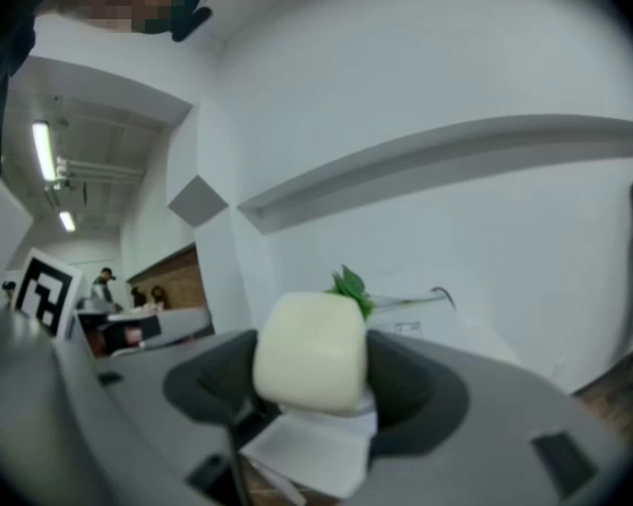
measured depth of the point at [197, 166] (meters) ... 0.597
far object the point at [184, 277] vs the point at [322, 372] ... point at [184, 277]
camera range to the point at [250, 191] (meters) ... 0.695
the point at [338, 104] distance to camera (meters) ... 0.491
the point at [250, 191] distance from the point at [330, 273] (meters) ... 0.506
camera-nearest of the point at [355, 129] and the point at [330, 273] ... point at [355, 129]
